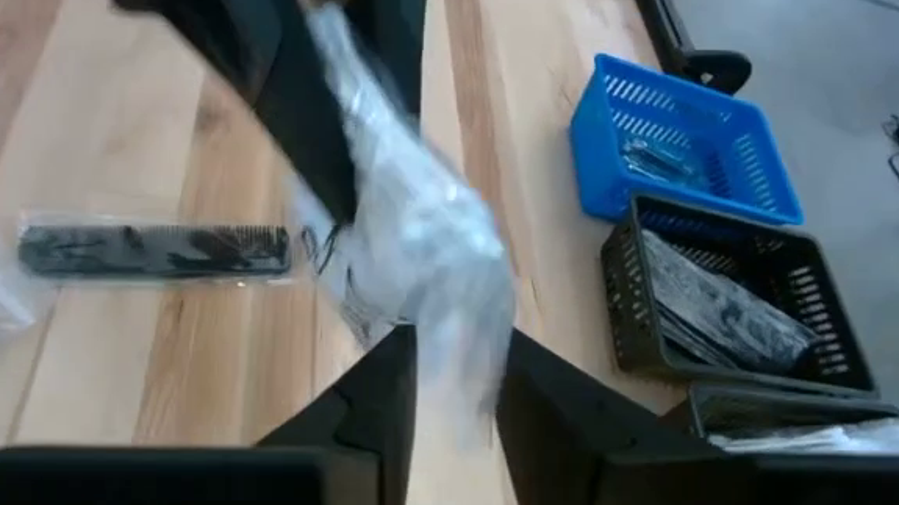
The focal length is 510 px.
**Question:** If we cropped this photo down to only its left half, would the comb at (x=82, y=250) still be in it?
**Answer:** yes

**Question:** To put the black bin at (x=770, y=257) dead centre, is aiming the camera a bit more to the left the correct fix?
**Answer:** no

